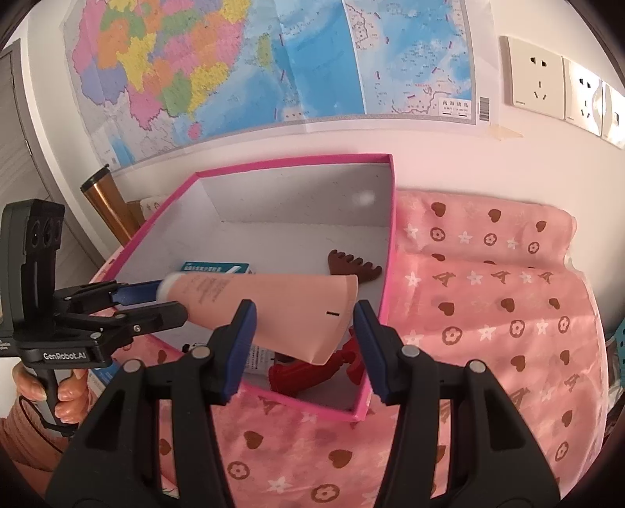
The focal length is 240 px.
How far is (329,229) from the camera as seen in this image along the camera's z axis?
12.90 inches

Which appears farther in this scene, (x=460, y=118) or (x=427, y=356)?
(x=460, y=118)

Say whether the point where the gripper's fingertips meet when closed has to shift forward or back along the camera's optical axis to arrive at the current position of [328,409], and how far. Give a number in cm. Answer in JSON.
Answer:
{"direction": "back", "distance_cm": 4.1}

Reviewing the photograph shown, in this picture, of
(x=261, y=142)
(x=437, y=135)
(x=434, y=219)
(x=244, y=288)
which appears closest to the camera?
(x=244, y=288)

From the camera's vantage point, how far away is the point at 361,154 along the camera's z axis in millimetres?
242

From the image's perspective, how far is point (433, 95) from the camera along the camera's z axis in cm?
19.3

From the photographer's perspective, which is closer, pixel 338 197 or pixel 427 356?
pixel 427 356

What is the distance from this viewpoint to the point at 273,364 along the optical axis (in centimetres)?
20.9

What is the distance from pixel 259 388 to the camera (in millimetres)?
104

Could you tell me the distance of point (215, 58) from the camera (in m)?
0.237

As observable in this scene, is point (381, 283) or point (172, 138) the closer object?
point (381, 283)

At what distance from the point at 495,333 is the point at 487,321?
0.017 metres

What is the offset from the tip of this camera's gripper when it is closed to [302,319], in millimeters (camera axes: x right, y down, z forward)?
(-2, 1, -13)

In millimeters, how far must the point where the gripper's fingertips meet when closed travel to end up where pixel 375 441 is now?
132

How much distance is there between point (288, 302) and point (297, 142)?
244 mm

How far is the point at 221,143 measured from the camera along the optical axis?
13.50 inches

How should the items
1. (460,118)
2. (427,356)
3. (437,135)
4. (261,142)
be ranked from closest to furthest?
(427,356)
(460,118)
(437,135)
(261,142)

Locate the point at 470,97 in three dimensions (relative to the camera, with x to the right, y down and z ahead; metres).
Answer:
(0.180, -0.159, 0.174)

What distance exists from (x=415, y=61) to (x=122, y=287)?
0.362m

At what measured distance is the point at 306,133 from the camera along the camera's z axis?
287 millimetres

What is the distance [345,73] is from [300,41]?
66mm

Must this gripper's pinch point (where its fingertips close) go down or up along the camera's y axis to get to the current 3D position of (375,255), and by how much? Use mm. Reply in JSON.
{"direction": "up", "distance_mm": 25}

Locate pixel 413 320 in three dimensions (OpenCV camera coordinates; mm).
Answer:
(108, 74, 211)

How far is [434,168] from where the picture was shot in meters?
0.251

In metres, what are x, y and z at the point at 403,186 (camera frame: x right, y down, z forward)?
(0.130, -0.076, 0.285)

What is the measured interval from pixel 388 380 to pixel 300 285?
2.74 inches

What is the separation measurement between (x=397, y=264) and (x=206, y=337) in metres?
0.237
